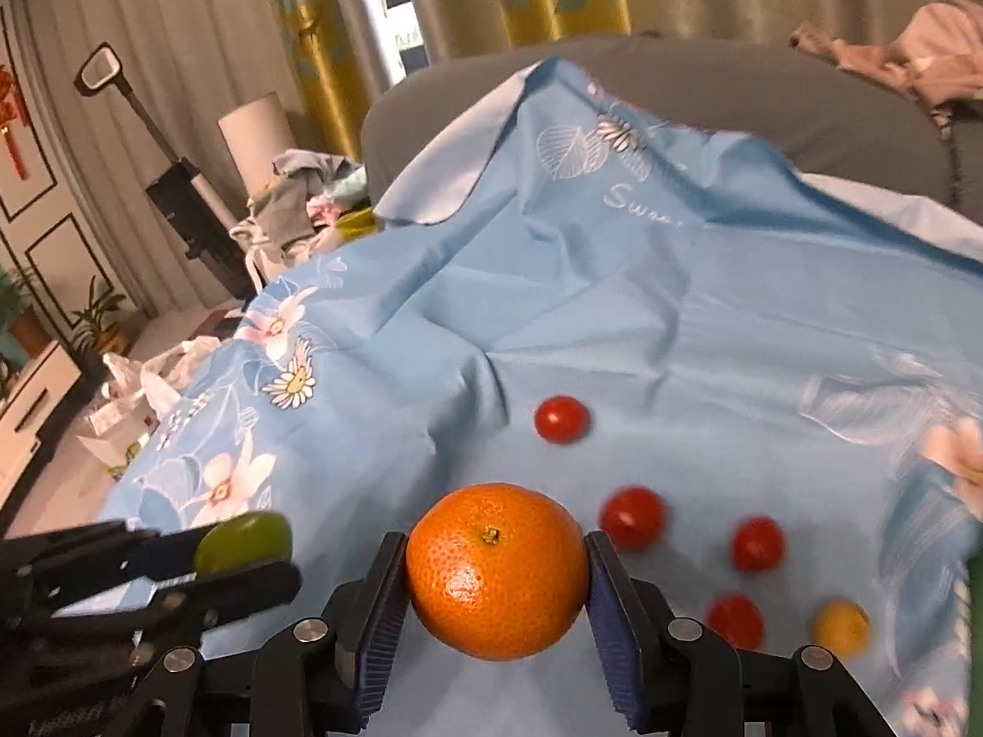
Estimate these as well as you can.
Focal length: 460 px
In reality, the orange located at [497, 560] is 4.1 centimetres wide.
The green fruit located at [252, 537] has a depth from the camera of 14.4 centimetres.
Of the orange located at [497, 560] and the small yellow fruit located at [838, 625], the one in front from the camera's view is the orange.
